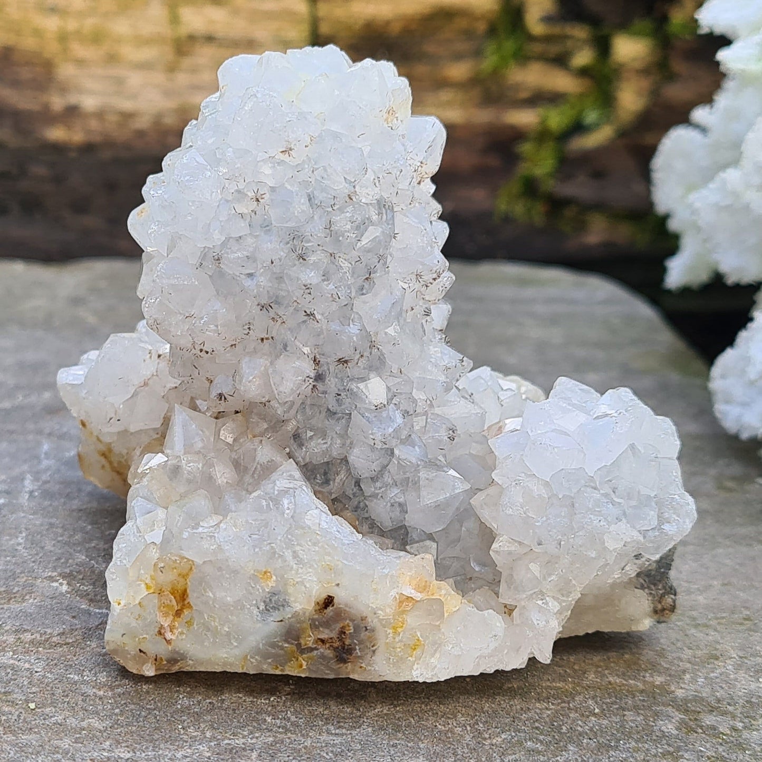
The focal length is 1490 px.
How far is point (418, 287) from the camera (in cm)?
18.1
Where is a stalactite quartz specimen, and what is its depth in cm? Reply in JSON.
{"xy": [346, 417], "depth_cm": 17.6}
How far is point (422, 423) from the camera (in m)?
0.182
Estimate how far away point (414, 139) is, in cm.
18.1
